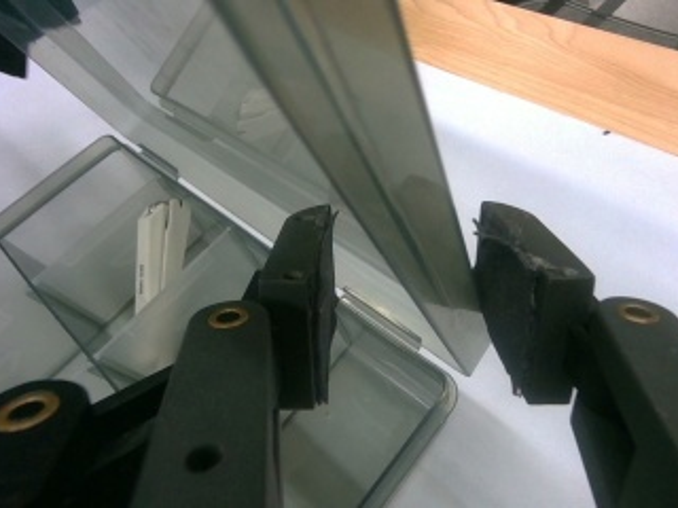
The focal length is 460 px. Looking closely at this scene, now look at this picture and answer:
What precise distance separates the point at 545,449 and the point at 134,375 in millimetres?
144

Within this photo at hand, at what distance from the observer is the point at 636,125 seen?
0.757ft

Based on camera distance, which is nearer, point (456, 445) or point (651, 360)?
point (651, 360)

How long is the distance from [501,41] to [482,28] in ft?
0.065

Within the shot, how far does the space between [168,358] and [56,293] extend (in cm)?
5.3

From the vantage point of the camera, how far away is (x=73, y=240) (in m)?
0.225

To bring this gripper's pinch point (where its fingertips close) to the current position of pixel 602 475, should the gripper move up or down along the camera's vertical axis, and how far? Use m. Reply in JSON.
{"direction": "down", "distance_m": 0.025}

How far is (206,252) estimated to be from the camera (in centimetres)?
16.8

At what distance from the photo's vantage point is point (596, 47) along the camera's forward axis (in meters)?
0.268

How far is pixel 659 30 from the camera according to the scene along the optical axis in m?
1.224

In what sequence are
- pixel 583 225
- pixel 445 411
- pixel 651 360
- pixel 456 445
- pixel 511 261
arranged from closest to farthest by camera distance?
pixel 651 360 < pixel 511 261 < pixel 445 411 < pixel 456 445 < pixel 583 225

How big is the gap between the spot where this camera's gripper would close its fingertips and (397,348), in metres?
0.033

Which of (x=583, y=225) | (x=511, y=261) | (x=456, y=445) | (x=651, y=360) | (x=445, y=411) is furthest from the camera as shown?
(x=583, y=225)

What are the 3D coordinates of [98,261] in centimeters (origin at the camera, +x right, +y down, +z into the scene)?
(-9.7, 0.3, 19.4)

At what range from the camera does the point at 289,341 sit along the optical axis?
77 mm

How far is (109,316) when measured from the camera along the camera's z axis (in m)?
0.210

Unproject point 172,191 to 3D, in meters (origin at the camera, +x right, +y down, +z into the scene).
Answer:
(-0.070, -0.027, 0.200)

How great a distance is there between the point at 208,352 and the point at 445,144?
0.188 metres

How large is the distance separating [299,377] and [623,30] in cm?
158.6

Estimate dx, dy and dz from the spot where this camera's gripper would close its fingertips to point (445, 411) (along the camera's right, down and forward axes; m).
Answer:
(0.013, 0.035, 0.013)

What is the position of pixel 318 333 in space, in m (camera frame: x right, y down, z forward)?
(-0.003, 0.014, 0.081)

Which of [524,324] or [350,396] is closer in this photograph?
[524,324]

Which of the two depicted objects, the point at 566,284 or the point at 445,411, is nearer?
the point at 566,284

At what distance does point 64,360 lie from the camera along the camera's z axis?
0.663 ft

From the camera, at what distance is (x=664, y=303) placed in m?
0.159

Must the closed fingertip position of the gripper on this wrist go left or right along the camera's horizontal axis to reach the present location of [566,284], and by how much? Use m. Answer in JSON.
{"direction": "right", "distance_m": 0.020}
